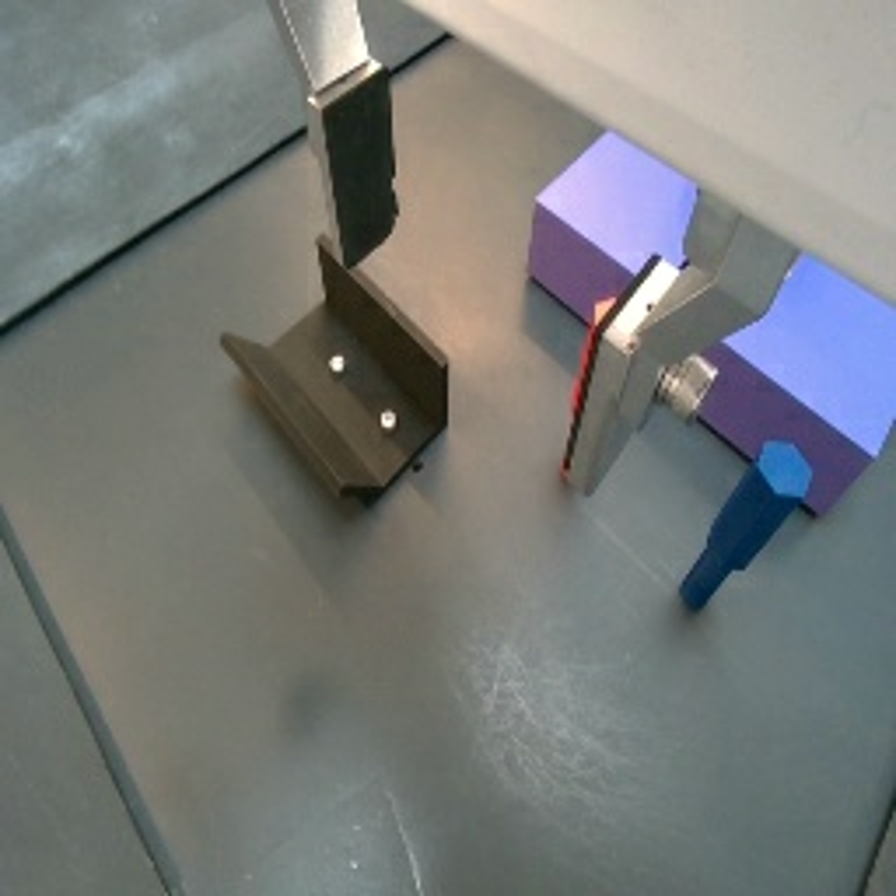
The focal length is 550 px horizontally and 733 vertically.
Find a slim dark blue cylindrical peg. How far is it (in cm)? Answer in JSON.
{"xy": [778, 477], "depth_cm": 22.6}
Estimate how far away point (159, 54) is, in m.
0.43
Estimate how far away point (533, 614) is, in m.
0.30
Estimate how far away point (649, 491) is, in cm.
33.9
